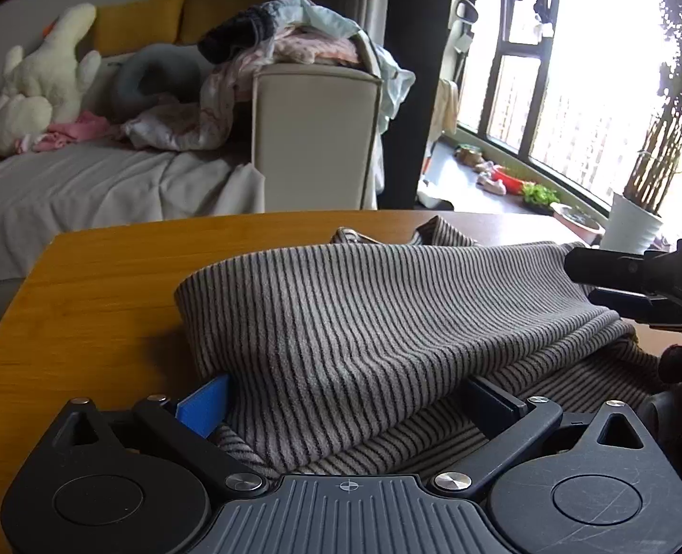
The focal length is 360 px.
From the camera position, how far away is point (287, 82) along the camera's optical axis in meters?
0.566

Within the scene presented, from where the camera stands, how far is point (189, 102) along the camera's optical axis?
95.1 cm

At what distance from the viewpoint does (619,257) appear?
0.482ft

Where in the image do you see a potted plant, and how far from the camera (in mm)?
(641, 202), 1211 mm

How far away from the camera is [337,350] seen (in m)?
0.126

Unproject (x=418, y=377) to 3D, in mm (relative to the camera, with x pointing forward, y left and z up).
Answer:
(122, -28, -36)

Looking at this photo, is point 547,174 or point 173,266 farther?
point 547,174

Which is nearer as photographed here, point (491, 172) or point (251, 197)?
point (251, 197)

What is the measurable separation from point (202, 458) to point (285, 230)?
24.0 cm

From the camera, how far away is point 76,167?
2.068ft

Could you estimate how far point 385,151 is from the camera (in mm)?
1170

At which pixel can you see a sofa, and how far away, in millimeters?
[86,183], 587 millimeters

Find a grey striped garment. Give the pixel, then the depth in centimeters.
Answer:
[347, 321], 13.8 centimeters

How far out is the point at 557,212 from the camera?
5.791ft

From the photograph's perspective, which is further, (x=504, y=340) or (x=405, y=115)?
(x=405, y=115)

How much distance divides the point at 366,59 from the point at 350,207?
0.326 m

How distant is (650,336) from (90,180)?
3.027 feet

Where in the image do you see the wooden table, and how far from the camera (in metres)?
[100,283], 0.211 metres

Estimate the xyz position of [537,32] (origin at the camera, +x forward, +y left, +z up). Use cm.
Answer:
(197.0, -150.8, 193.0)

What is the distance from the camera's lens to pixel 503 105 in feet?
8.948

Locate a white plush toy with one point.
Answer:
(38, 89)

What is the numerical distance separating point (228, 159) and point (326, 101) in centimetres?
22.4
